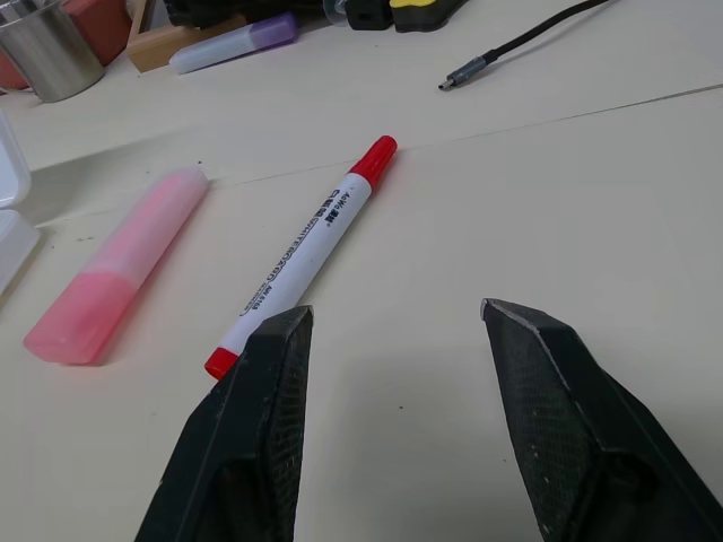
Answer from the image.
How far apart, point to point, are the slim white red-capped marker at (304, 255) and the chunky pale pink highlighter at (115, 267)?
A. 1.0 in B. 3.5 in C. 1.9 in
B.
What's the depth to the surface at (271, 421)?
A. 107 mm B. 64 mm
B.
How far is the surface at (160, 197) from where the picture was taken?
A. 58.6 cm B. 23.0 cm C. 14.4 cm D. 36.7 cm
B.
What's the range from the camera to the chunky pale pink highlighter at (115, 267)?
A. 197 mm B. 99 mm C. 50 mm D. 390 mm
A.
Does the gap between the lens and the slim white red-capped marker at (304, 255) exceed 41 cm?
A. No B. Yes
A.
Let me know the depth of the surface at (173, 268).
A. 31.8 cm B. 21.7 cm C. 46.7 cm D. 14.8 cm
B.
